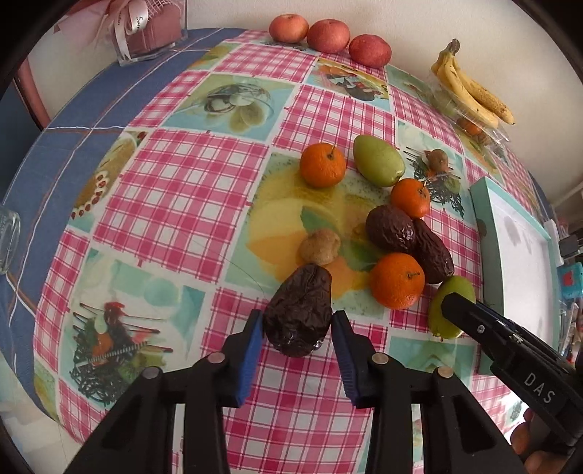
Is the spot at pixel (350, 218) more than 9.4 inches from where the picture was taken?
no
Can you tell if the spot at pixel (381, 160) is more than 3 inches away from the camera?
yes
The spot at pixel (286, 220) or the spot at pixel (294, 320): which one is farther away from the camera?
the spot at pixel (286, 220)
Depth difference? the spot at pixel (166, 150) vs. the spot at pixel (199, 374). Roughly is fine. Write numbers in words.
four inches
How far is the spot at pixel (166, 150) located from the spot at pixel (294, 320)? Roughly is fine. Write numbers in words.
seven inches
What is the direct line distance between the spot at pixel (286, 220) and the spot at pixel (350, 218)? Roughly is fine. Write numbers in words.
two inches
depth from camera for the spot at pixel (265, 88)
Roughly is fine. Write numbers in words.
eight inches
